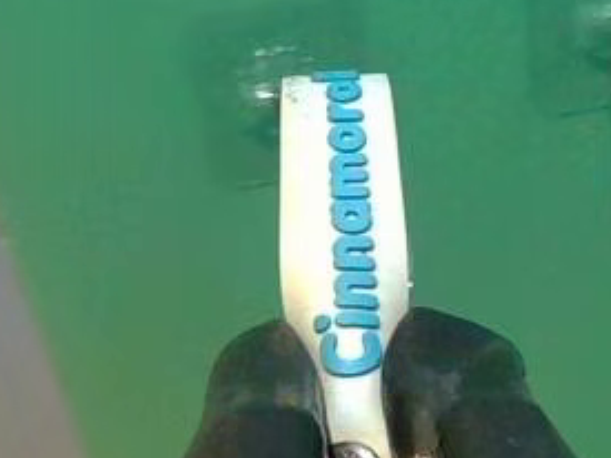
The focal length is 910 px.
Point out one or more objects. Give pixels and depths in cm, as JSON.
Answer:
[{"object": "white key tag", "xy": [345, 230], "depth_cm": 10.6}]

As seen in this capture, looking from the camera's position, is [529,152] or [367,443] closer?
[367,443]

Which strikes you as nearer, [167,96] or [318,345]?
[318,345]

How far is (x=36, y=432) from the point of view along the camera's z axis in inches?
12.43

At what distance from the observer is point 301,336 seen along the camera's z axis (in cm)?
9.5

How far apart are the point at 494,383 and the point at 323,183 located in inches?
1.59

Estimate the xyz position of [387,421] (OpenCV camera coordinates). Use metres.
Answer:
(0.008, 0.018, 0.086)

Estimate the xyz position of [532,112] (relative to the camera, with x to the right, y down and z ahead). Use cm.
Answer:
(6.5, -3.3, 26.5)

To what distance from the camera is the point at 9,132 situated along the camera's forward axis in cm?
26.1

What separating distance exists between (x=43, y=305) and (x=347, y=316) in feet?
0.69

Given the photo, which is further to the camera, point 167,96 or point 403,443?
point 167,96

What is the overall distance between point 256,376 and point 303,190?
3.5 cm

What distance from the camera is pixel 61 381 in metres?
0.30

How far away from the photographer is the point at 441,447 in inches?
2.86

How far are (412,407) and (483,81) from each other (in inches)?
7.61

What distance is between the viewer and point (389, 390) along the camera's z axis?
0.280 feet

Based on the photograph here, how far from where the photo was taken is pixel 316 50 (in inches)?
9.97

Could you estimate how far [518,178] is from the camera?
275 millimetres
